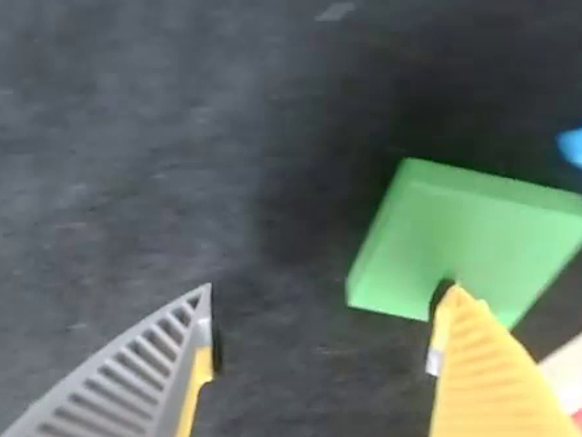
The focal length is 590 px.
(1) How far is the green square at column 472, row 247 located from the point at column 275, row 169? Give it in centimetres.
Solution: about 3.9 cm
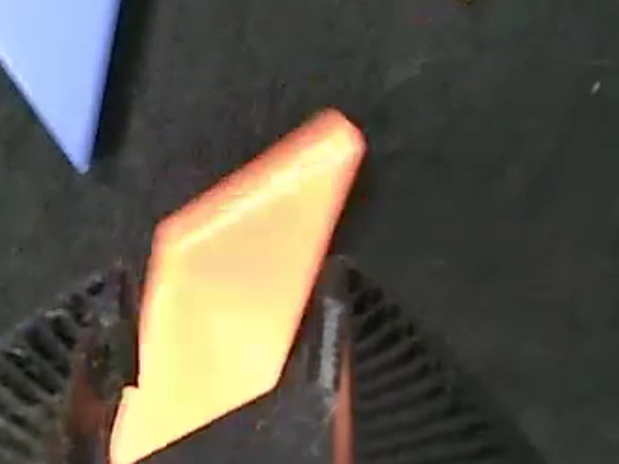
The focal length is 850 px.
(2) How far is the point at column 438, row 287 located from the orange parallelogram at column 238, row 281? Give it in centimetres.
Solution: about 4.2 cm
